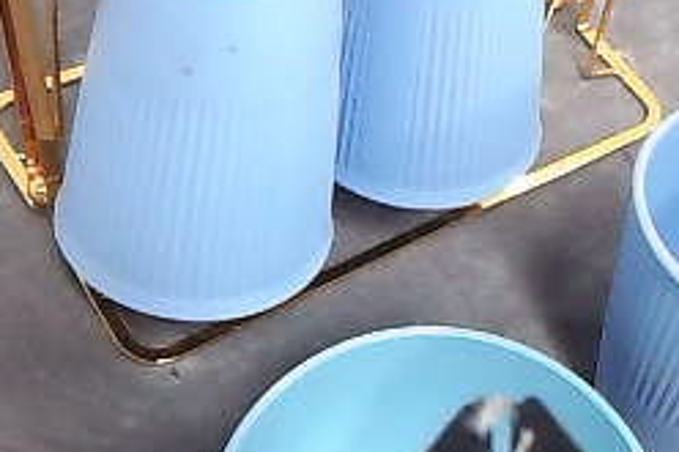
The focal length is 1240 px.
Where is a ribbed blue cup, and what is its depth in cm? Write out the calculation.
Position in the image: (198, 184)
Endpoints: (80, 88), (337, 100)
Span in pixels = sqrt((337 - 80)^2 + (100 - 88)^2) = 257 px
True span: about 6.7 cm
Depth = focal length * true span / span in pixels = 1240 * 6.7 / 257 = 32.3 cm
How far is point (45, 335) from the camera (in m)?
0.395
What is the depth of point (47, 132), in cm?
39.1
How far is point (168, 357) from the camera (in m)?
0.397
